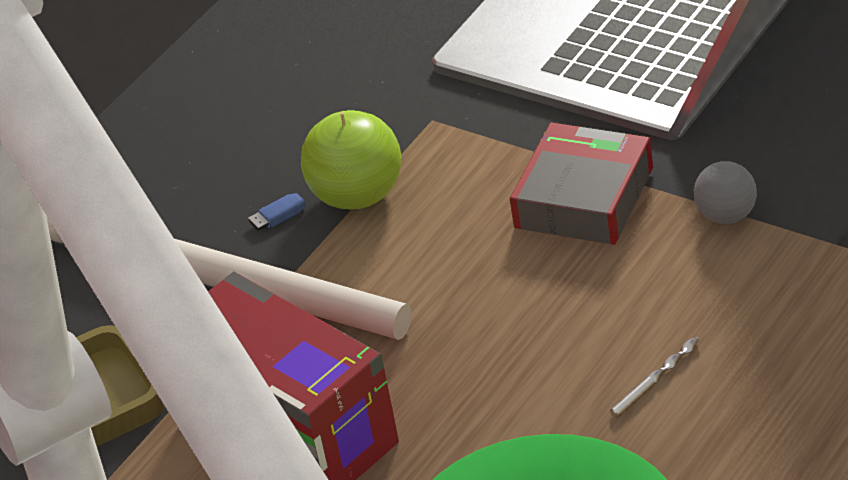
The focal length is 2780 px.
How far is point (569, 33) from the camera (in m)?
2.075
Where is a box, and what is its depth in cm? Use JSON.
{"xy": [582, 183], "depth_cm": 191.6}
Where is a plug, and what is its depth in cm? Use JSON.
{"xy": [277, 212], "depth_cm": 197.2}
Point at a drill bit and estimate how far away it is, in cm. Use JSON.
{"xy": [652, 379], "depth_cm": 179.9}
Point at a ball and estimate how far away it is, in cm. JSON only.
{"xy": [725, 192], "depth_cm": 188.0}
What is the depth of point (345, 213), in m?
1.976
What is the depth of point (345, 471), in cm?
176.4
